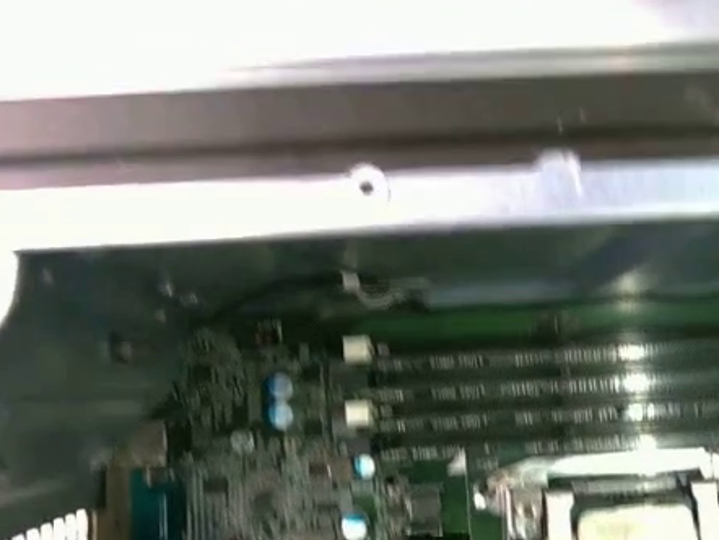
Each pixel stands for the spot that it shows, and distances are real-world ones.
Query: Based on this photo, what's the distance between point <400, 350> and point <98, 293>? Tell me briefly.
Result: Just about 11.7 cm.
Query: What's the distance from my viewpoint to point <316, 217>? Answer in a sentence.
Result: The camera is 7.7 cm from point <316, 217>.
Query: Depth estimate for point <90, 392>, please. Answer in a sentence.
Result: I'd estimate 13.1 cm.
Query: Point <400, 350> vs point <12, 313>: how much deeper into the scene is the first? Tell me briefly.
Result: by 14.2 cm
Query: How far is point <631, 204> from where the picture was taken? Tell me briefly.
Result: Roughly 7.6 cm from the viewpoint.
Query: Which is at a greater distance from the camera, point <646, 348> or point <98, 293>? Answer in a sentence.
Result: My answer is point <646, 348>.
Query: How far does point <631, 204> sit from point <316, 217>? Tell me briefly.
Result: About 3.8 cm.
